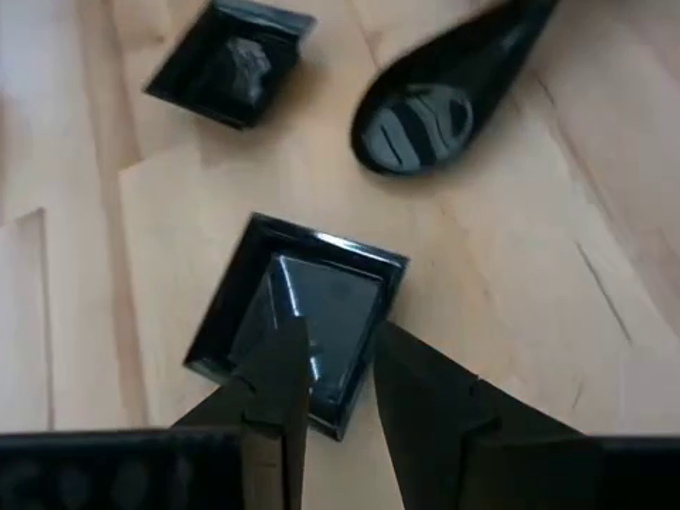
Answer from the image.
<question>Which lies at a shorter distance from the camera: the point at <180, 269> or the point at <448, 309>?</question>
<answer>The point at <448, 309> is the nearer one.</answer>
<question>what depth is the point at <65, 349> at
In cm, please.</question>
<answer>The point at <65, 349> sits about 19.2 cm away.</answer>
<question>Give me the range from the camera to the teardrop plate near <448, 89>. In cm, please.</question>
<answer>That's 17.8 cm.</answer>
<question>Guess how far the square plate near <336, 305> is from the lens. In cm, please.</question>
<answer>It's roughly 16.7 cm from the lens.</answer>
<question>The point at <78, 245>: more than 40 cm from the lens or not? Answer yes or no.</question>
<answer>No.</answer>
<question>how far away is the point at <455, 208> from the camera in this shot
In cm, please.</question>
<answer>About 17.4 cm from the camera.</answer>
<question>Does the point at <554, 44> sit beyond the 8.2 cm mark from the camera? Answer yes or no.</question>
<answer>Yes.</answer>
